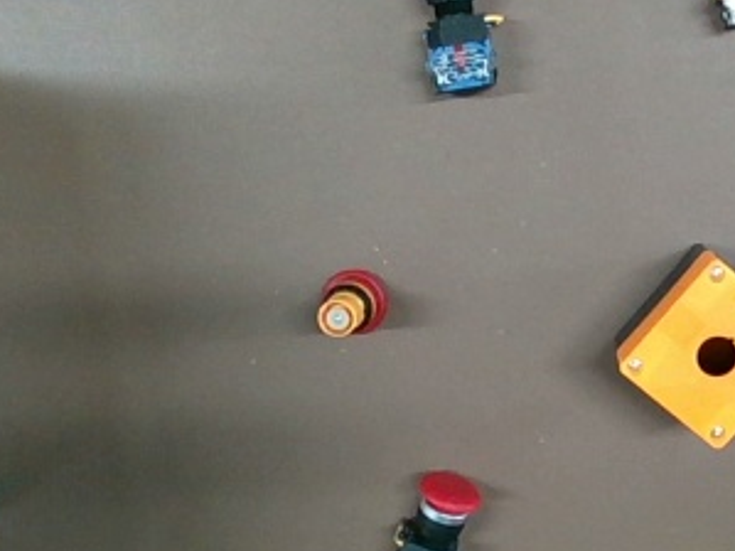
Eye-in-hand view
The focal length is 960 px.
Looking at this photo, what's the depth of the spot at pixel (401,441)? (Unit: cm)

58.0 cm

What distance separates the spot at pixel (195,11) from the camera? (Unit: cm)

55.6 cm

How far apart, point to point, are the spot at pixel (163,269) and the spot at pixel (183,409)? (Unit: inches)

3.4 in

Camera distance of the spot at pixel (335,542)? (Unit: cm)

60.0 cm

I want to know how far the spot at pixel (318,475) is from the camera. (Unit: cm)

59.4 cm

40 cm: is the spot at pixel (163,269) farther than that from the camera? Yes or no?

yes

